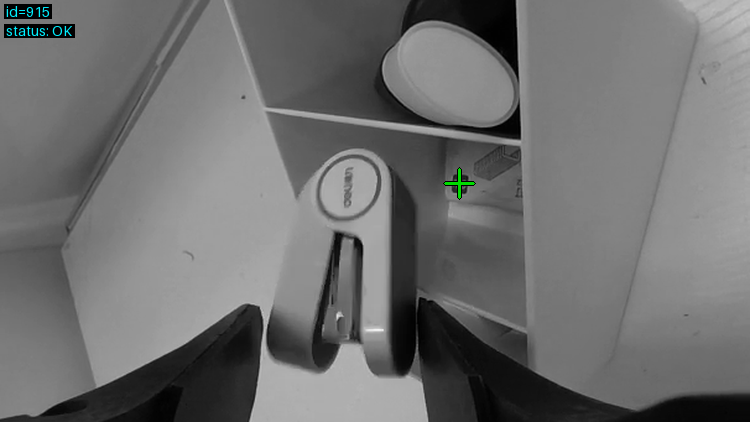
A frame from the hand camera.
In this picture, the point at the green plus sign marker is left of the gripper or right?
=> Right.
